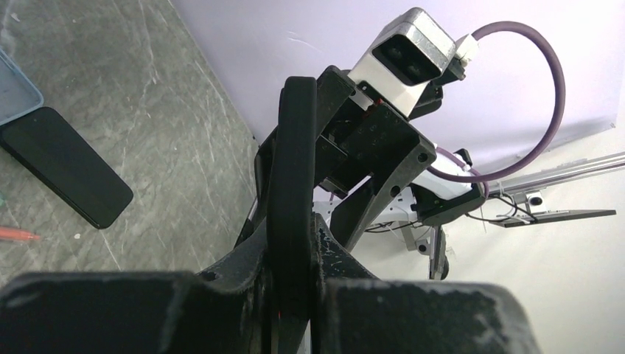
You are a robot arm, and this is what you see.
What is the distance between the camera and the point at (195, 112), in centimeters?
Around 63.0 centimeters.

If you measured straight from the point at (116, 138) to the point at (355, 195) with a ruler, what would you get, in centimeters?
Roughly 36.9 centimeters.

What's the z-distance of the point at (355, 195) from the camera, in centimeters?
26.2 centimeters from the camera.

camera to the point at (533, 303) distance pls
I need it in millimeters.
Roughly 1334 millimeters.

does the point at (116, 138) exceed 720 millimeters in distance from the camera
No.

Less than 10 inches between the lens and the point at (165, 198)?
No.

